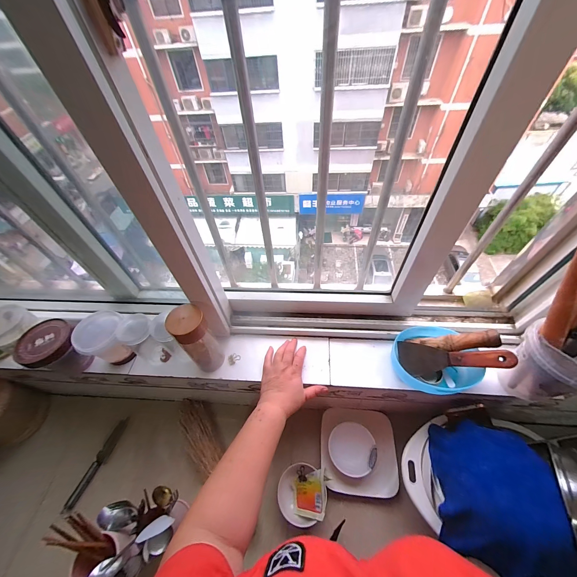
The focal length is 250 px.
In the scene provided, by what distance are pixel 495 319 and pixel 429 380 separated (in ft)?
0.818

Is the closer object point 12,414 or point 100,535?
point 100,535

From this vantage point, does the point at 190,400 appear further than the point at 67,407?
No

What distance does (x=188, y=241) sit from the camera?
0.387m

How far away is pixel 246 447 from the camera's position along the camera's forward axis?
0.407 meters

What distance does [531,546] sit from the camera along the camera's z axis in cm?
37.1

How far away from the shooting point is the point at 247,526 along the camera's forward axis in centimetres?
34.2

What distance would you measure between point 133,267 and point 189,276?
25.0cm

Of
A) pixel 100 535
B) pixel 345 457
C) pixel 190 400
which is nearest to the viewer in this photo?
pixel 100 535

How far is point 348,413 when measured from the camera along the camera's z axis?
657 millimetres

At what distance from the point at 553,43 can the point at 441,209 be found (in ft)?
0.580

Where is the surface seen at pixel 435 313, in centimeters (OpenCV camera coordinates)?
(36.4, 6.1, 62.8)

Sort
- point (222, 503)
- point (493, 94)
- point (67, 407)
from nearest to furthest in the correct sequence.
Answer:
point (493, 94) → point (222, 503) → point (67, 407)

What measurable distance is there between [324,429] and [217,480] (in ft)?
1.149

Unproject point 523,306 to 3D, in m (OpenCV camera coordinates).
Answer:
(0.527, 0.041, 0.568)

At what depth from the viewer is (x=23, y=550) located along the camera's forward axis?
57.6 centimetres

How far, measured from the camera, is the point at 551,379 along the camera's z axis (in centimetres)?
41.4

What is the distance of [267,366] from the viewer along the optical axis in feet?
1.783

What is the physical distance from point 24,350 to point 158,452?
1.279 feet

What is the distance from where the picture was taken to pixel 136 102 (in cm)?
26.7

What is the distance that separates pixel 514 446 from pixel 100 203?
2.961 ft

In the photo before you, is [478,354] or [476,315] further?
[476,315]

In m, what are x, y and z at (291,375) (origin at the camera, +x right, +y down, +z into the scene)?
(0.006, 0.177, 0.515)
